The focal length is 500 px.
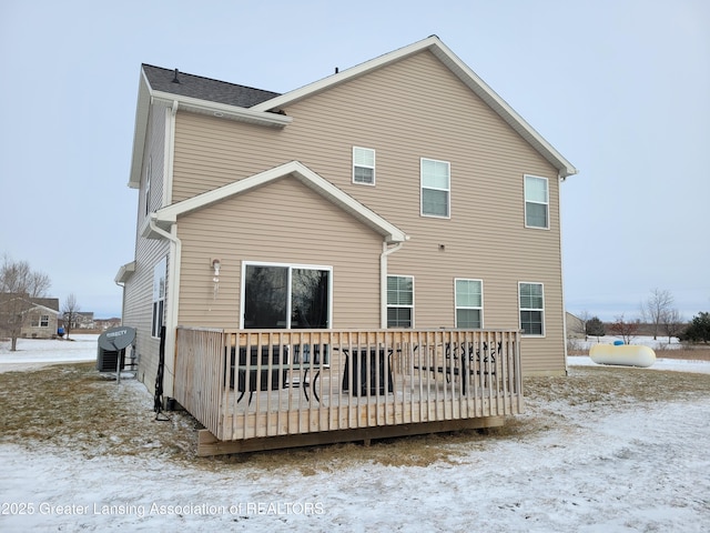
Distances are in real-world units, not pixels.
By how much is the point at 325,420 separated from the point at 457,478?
1.58 m

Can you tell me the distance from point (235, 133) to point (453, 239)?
579 centimetres

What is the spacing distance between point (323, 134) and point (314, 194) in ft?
10.3

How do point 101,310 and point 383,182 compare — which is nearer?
point 383,182

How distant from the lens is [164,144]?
9.38 meters

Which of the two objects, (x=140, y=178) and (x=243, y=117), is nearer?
(x=243, y=117)

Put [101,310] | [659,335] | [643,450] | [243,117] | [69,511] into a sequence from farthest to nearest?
[101,310]
[659,335]
[243,117]
[643,450]
[69,511]

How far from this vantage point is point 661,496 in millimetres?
4535

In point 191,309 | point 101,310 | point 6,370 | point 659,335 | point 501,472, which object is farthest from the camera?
point 101,310

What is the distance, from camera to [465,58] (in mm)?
47062

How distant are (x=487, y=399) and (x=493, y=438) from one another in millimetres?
562

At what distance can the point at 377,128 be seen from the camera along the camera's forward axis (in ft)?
39.4

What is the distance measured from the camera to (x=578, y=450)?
20.5 feet

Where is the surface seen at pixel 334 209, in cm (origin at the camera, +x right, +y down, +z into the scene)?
(-36, -101, 884)

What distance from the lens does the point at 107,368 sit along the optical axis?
12.0 metres

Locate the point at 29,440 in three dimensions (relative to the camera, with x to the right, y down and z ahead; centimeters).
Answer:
(-397, 212, 609)

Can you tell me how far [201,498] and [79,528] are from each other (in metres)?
0.96

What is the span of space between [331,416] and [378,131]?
26.4 ft

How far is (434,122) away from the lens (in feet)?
41.7

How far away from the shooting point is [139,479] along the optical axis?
4.83 meters

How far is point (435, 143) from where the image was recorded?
12648 millimetres

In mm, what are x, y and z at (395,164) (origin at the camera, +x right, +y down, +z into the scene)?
(981, -2458, 12094)
